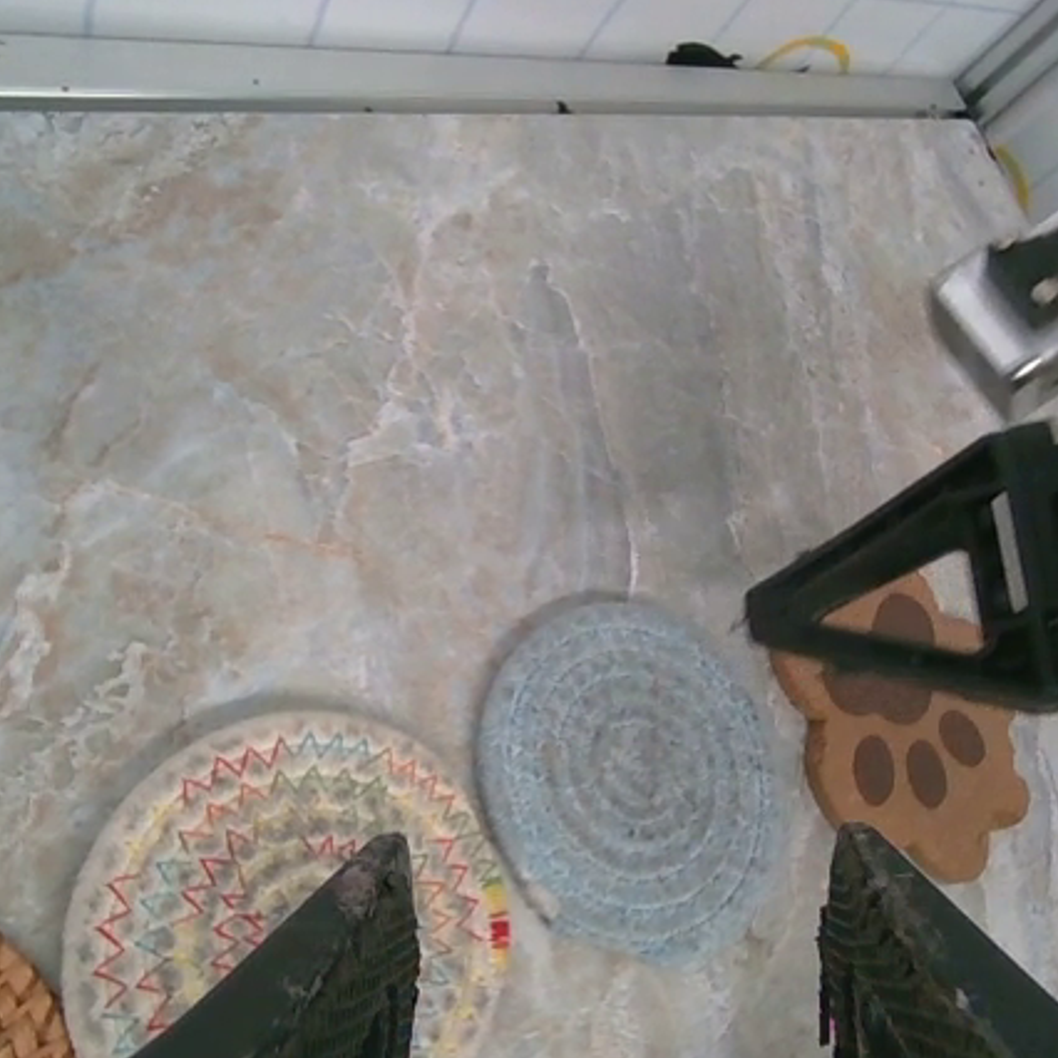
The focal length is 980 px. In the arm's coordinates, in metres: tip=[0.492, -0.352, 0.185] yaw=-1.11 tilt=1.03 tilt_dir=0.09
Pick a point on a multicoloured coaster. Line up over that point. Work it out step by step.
Multicoloured coaster: at (276, 853)
Where the gripper would land: (242, 958)
Error right in the image ~ 0.003 m
Error up in the image ~ 0.024 m
Image right, in the arm's axes = (cos(yaw), sin(yaw)) = (cos(-1.11), sin(-1.11)) = (0.445, -0.896)
Image up, in the arm's axes = (-sin(yaw), cos(yaw)) = (0.896, 0.445)
Move = error right * image right + error up * image up = 0.003 * (0.445, -0.896) + 0.024 * (0.896, 0.445) = (0.023, 0.008) m
New position = tip + move = (0.492, -0.352) + (0.023, 0.008) = (0.515, -0.344) m
Length of the move = sqrt(0.023**2 + 0.008**2) = 0.024 m
Lined up before moving (within 0.02 m)? 0.024 >= 0.02, so no
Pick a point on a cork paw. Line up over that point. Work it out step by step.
Cork paw: at (910, 741)
Where the gripper would land: (242, 958)
Error right in the image ~ 0.222 m
Error up in the image ~ 0.077 m
Image right, in the arm's axes = (cos(yaw), sin(yaw)) = (cos(-1.11), sin(-1.11)) = (0.445, -0.896)
Image up, in the arm's axes = (-sin(yaw), cos(yaw)) = (0.896, 0.445)
Move = error right * image right + error up * image up = 0.222 * (0.445, -0.896) + 0.077 * (0.896, 0.445) = (0.168, -0.165) m
New position = tip + move = (0.492, -0.352) + (0.168, -0.165) = (0.660, -0.517) m
Length of the move = sqrt(0.168**2 + (-0.165)**2) = 0.235 m
Lined up before moving (within 0.02 m)? 0.235 >= 0.02, so no
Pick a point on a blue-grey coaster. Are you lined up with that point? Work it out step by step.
Blue-grey coaster: at (632, 778)
Where the gripper would land: (242, 958)
Error right in the image ~ 0.104 m
Error up in the image ~ 0.052 m
Image right, in the arm's axes = (cos(yaw), sin(yaw)) = (cos(-1.11), sin(-1.11)) = (0.445, -0.896)
Image up, in the arm's axes = (-sin(yaw), cos(yaw)) = (0.896, 0.445)
Move = error right * image right + error up * image up = 0.104 * (0.445, -0.896) + 0.052 * (0.896, 0.445) = (0.093, -0.070) m
New position = tip + move = (0.492, -0.352) + (0.093, -0.070) = (0.585, -0.422) m
Length of the move = sqrt(0.093**2 + (-0.070)**2) = 0.116 m
Lined up (within 0.02 m)? 0.116 >= 0.02, so no
